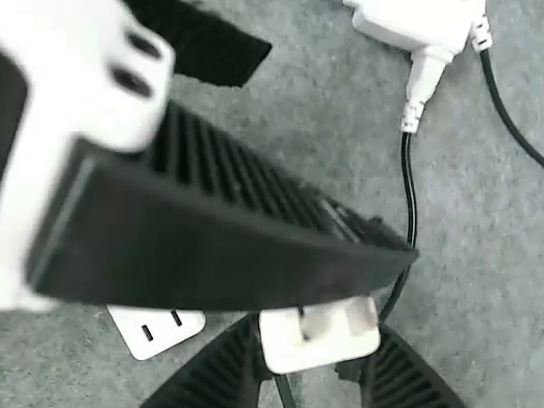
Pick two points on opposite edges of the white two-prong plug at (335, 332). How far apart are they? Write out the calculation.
Actual span ≈ 2.7 cm
Endpoints: (261, 344), (377, 326)
Span in the image = √((377 - 261)² + (344 - 326)²) = 117 px
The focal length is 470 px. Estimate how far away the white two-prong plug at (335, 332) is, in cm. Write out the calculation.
Distance = focal length × actual span / span in the image = 470 × 2.7 / 117 = 10.8 cm
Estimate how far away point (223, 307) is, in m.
0.07
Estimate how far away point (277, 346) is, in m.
0.10
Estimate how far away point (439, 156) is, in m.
0.24
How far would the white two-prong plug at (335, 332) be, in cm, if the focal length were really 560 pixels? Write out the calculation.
Distance = focal length × actual span / span in the image = 560 × 2.7 / 117 = 12.9 cm
